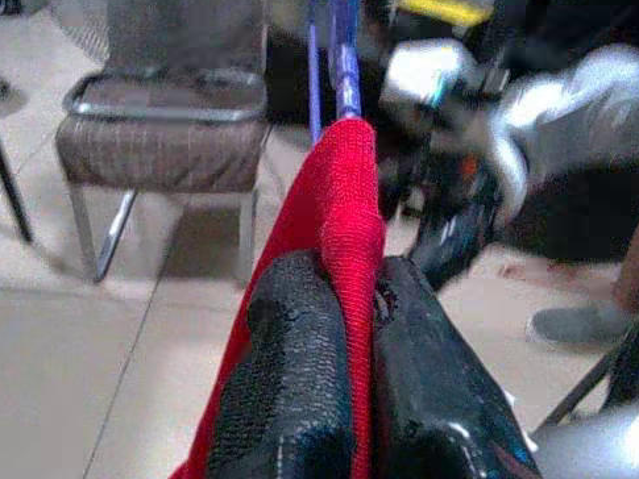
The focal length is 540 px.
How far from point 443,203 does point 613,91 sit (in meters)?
0.12

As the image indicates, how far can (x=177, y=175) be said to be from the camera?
1.07m

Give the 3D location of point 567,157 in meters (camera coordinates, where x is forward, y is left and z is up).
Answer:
(0.333, -0.152, 0.050)

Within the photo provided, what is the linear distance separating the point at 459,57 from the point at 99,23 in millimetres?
988

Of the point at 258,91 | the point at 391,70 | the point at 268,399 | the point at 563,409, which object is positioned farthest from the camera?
the point at 258,91

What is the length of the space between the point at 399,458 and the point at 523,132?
11.30 inches

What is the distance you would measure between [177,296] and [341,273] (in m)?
1.22

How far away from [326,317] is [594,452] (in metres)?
0.41

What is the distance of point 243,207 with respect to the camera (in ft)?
3.77

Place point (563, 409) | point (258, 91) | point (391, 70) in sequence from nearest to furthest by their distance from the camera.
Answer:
point (391, 70)
point (563, 409)
point (258, 91)

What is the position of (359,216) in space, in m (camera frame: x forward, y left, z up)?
(0.079, -0.006, 0.003)

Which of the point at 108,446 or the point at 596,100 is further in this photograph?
the point at 108,446

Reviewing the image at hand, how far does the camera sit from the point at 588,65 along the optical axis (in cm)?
34.0

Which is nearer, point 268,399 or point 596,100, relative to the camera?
point 268,399

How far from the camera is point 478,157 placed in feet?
0.95

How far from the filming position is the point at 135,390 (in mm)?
1037

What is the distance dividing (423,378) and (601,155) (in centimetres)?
33.0

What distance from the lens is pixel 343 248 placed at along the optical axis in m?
0.08

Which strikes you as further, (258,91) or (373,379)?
(258,91)

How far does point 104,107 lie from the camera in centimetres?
103.4

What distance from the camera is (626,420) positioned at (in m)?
0.39

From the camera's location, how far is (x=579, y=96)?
31.8 cm

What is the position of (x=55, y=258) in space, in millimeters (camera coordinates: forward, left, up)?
(1278, 643, -48)
